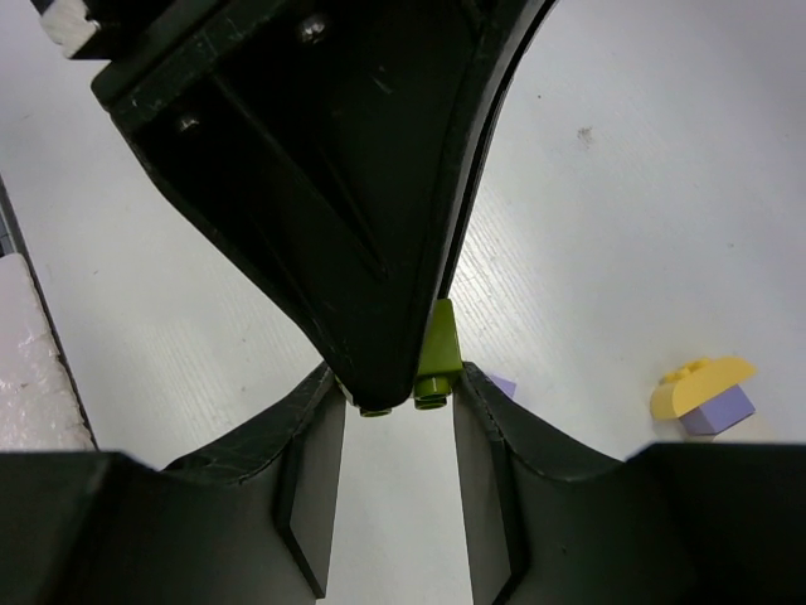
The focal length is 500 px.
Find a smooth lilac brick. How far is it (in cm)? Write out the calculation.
Pixel: (718, 415)
Endpoints: (688, 432), (747, 397)
Span in the image = sqrt((747 - 688)^2 + (432 - 397)^2) = 69 px
Actual span: about 4.2 cm
Depth = focal length * actual span / span in the image = 500 * 4.2 / 69 = 30.4 cm
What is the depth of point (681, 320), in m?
0.36
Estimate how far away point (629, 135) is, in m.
0.40
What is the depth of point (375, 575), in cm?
31.6
